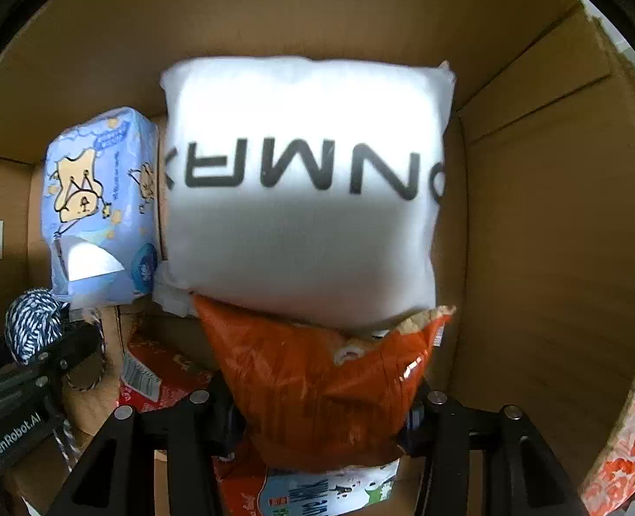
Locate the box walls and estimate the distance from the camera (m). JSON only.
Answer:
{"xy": [537, 242], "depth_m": 0.075}

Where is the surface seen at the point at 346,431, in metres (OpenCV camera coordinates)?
(0.009, 0.049, 0.065)

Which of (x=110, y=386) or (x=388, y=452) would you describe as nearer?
(x=388, y=452)

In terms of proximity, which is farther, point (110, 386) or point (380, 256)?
point (110, 386)

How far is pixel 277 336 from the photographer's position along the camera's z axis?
77 mm

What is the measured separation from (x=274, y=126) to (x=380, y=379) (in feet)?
0.236

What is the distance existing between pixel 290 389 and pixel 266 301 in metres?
0.027

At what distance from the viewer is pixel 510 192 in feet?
0.289

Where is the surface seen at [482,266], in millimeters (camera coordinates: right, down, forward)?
(78, 3, 111)

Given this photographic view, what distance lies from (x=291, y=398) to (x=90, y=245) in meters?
0.112

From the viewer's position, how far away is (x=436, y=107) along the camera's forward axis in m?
0.065

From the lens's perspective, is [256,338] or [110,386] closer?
[256,338]

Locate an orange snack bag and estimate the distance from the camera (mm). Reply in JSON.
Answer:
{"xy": [319, 373], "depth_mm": 70}

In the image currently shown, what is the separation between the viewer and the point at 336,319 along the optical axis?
0.080m

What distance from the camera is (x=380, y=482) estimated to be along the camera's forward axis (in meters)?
0.095

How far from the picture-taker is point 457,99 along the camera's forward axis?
0.104 m

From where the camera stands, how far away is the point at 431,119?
64mm

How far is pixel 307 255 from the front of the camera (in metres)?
0.070

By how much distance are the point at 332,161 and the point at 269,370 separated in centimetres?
5.8

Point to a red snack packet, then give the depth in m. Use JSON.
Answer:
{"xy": [153, 381], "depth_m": 0.099}
